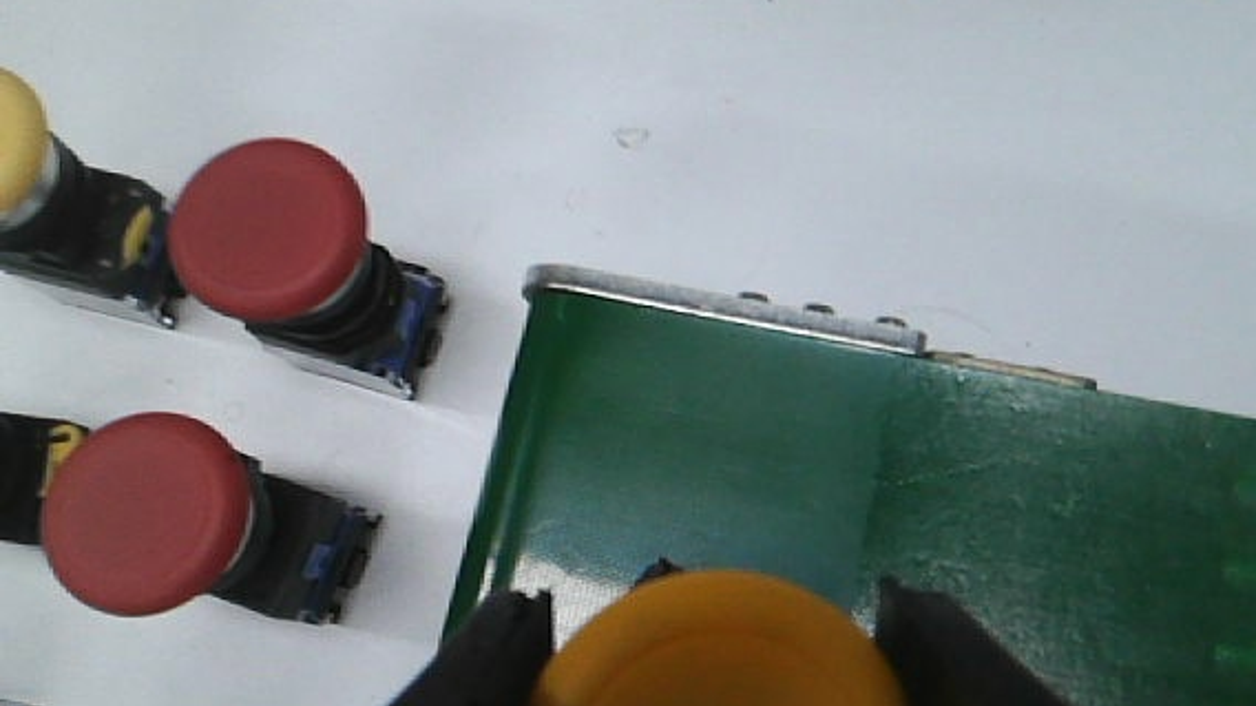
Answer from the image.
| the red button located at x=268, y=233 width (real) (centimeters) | 3.7 |
